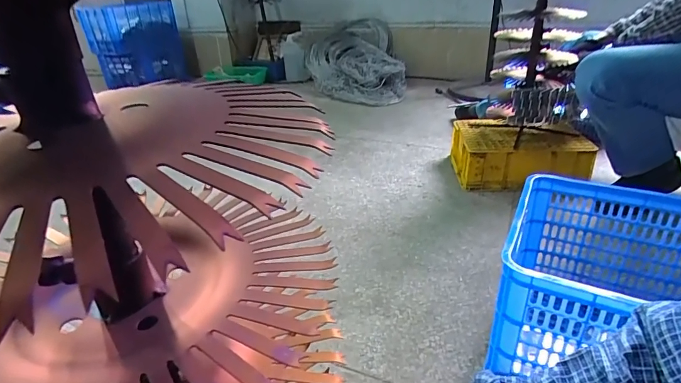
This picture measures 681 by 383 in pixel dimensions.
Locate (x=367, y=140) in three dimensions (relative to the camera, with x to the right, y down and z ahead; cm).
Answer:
(11.8, -22.7, 179.1)

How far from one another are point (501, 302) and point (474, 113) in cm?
125.7

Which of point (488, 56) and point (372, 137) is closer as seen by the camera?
point (372, 137)

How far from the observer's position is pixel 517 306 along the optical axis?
0.604 metres

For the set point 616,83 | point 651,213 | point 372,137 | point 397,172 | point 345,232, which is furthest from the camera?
point 372,137

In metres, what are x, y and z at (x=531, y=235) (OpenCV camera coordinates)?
(0.418, 0.097, 0.885)

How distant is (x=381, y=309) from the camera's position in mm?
870

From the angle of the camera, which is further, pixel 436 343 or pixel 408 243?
pixel 408 243

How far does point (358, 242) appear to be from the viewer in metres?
1.096

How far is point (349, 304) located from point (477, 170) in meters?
0.690

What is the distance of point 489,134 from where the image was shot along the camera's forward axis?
1380 mm

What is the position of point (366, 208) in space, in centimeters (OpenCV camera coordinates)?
(8.1, 5.4, 125.9)

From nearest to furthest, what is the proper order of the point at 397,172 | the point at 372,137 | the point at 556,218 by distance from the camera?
1. the point at 556,218
2. the point at 397,172
3. the point at 372,137

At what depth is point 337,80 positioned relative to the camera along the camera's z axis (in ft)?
8.327

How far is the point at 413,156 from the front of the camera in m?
1.597

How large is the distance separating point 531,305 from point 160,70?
2615 millimetres

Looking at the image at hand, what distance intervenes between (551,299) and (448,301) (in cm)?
33.7

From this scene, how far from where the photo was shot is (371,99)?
230.8cm

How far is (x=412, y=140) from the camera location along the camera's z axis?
1.759 m

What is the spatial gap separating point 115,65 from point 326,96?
4.278ft

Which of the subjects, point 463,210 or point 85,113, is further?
point 463,210

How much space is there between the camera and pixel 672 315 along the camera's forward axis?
1.099 ft

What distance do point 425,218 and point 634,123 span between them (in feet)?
1.879
